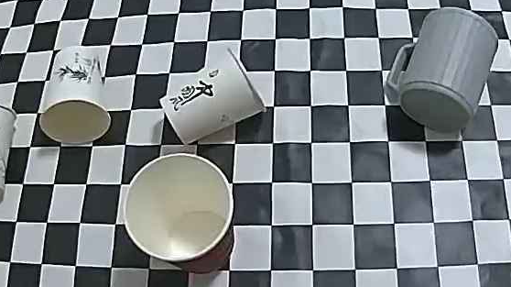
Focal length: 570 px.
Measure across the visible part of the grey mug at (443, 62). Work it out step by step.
True size ≈ 12.3 cm
Endpoints: (420, 123), (464, 9)
Size in pixels = √((464 − 420)² + (123 − 9)²) = 122 px
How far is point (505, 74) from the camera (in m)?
0.60
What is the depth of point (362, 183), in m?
0.55
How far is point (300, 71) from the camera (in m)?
0.61
